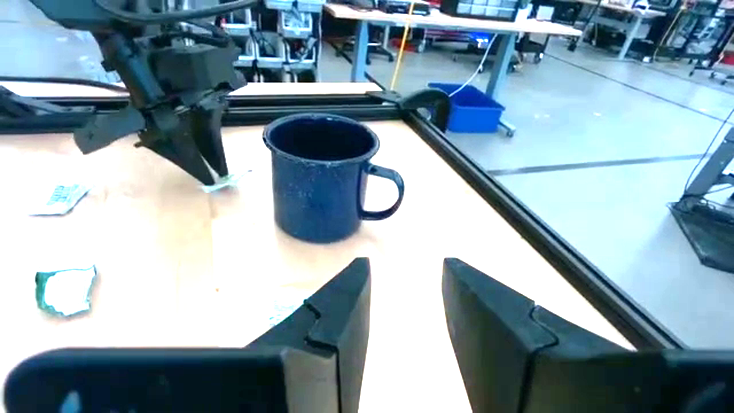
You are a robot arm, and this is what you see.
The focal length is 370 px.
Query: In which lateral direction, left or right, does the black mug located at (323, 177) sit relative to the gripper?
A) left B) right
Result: A
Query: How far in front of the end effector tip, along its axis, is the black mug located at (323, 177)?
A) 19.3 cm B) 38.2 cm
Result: A
